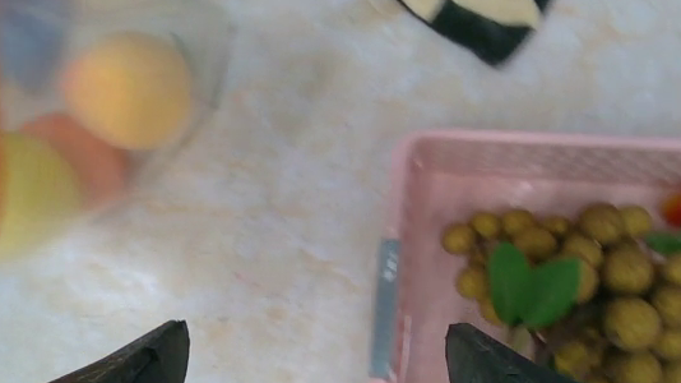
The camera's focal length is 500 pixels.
After a 30cm push forward along its pointing axis, is the end effector still shy of the lemon seen at (40, 199)? Write 1 for yes and 0 for no. -> 0
How far is it, along the gripper's heading, from the fingertips to the pink basket seen at (450, 174) in cm? A rough figure will do. -> about 20cm
Where does the pink basket seen at (450, 174) sit laterally compared with the fingertips in cm? A rough figure will do. -> right: 9cm
Left/right offset of the lemon seen at (40, 199) with respect to the end effector in cm? A rough figure will do. -> left: 17cm
